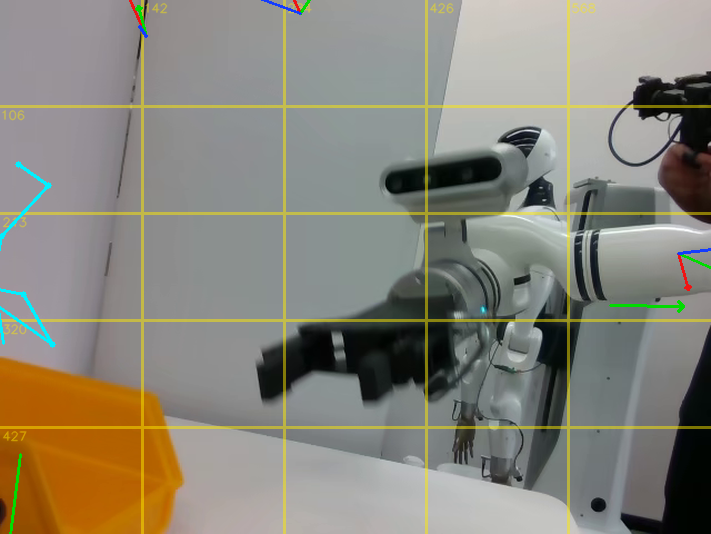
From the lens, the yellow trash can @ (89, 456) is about 0.534 m away.
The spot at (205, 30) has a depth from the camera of 0.870 m.
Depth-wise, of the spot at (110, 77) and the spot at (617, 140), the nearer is the spot at (110, 77).
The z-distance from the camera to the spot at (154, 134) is 0.889 m.
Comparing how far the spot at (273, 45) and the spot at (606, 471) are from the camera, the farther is the spot at (606, 471).
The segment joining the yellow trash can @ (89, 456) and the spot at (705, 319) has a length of 2.813 m.
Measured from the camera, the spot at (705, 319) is 2.799 m away.
